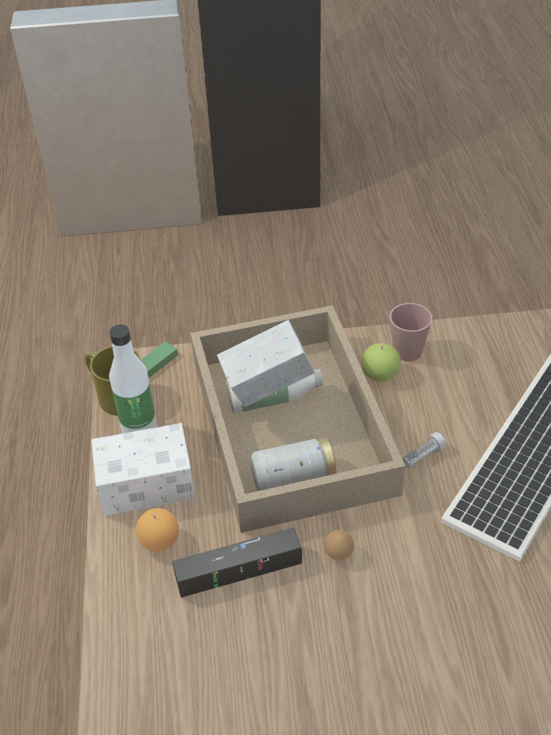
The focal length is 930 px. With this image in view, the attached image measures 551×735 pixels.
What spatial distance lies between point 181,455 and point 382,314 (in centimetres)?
136.0

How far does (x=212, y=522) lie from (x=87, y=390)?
1.162 meters

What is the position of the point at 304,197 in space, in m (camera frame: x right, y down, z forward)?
(0.094, -0.551, 3.024)

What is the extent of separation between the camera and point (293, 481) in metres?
1.441

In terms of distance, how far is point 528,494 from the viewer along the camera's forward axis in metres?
1.435

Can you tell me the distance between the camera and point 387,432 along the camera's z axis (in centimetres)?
145.6

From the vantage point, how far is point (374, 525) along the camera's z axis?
142.4cm

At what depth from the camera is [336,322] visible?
163.7cm

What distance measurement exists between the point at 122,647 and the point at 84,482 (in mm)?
1033

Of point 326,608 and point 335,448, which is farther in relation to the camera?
point 335,448

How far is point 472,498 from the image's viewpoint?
1433 millimetres

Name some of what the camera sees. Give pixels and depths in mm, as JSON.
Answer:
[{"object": "jar", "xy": [293, 464], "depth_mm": 1433}, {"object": "ball", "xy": [338, 545], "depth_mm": 1354}]

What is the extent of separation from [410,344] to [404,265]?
1248 millimetres

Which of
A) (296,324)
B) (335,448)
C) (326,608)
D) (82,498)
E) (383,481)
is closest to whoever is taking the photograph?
(326,608)

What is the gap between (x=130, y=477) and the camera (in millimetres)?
1407

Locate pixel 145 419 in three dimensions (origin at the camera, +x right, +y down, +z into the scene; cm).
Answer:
(-21.2, 8.5, 151.8)

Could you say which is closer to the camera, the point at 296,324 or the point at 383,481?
the point at 383,481

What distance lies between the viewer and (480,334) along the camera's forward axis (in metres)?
1.712
